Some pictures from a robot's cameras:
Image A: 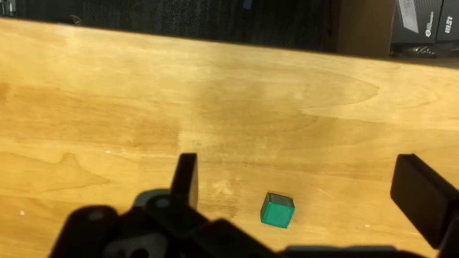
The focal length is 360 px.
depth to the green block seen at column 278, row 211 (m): 0.45
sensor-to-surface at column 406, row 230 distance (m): 0.48
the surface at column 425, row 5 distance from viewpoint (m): 0.95
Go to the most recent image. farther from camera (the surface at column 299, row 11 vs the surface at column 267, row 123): surface at column 299, row 11
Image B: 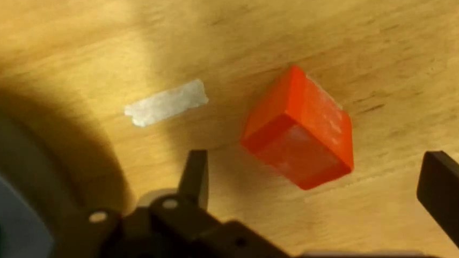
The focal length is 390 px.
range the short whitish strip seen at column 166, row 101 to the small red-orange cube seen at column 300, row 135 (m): 0.08
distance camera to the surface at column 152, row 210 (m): 0.11
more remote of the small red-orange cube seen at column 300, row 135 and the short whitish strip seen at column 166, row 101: short whitish strip
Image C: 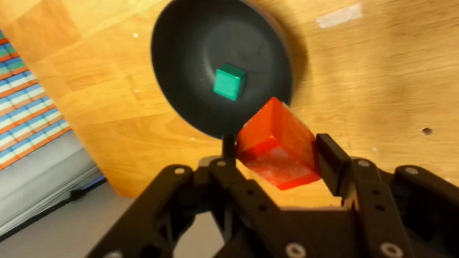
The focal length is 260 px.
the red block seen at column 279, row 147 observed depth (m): 0.13
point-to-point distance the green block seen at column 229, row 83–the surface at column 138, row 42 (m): 0.17
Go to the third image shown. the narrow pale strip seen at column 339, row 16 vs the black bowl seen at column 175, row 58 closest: narrow pale strip
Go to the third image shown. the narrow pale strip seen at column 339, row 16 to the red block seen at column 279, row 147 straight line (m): 0.20
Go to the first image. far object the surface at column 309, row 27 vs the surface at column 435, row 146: surface at column 309, row 27
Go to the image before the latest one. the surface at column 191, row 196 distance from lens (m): 0.12
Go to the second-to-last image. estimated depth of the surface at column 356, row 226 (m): 0.22
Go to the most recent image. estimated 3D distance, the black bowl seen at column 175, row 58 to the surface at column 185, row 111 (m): 0.07
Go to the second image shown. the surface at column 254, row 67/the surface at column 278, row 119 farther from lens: surface at column 254, row 67
